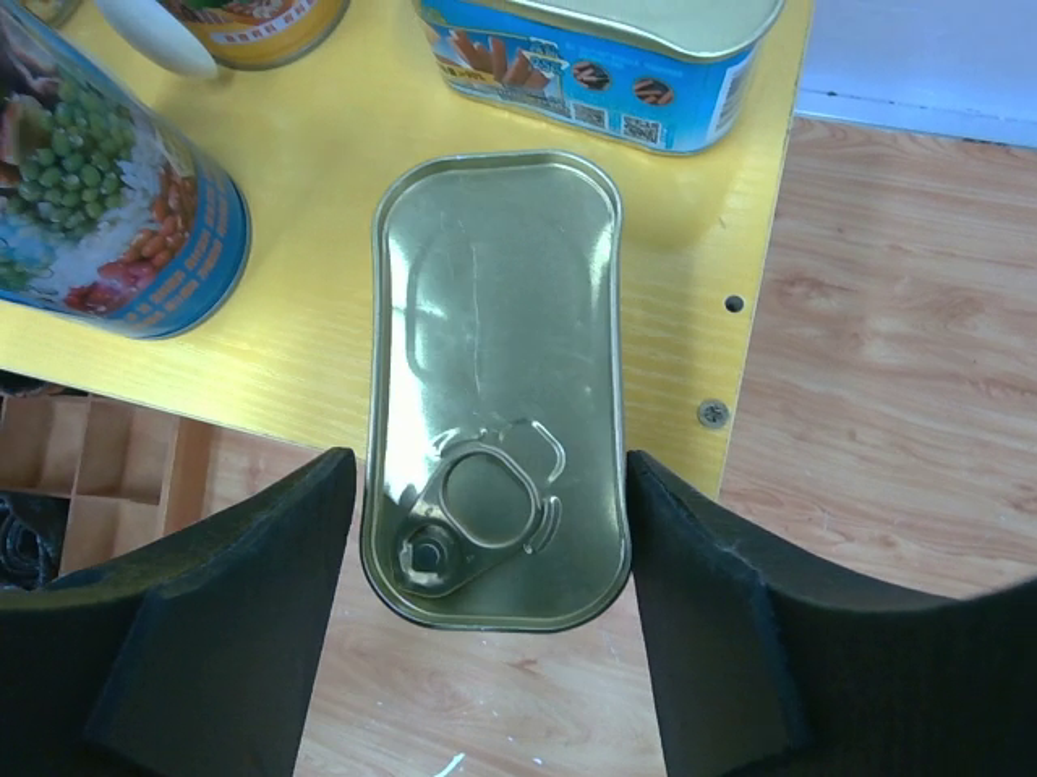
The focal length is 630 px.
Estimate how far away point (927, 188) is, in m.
0.513
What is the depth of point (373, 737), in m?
0.506
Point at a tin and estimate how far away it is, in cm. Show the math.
Pixel: (495, 513)
Edges: (495, 154), (495, 628)
Apparent span = 628 − 154 = 474 px
True span ≈ 10.5 cm
Distance from the camera = focal length × true span ÷ apparent span = 630 × 10.5 ÷ 474 = 14.0 cm
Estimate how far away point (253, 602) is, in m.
0.092
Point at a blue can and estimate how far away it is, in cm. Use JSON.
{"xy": [123, 225], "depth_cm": 15.3}
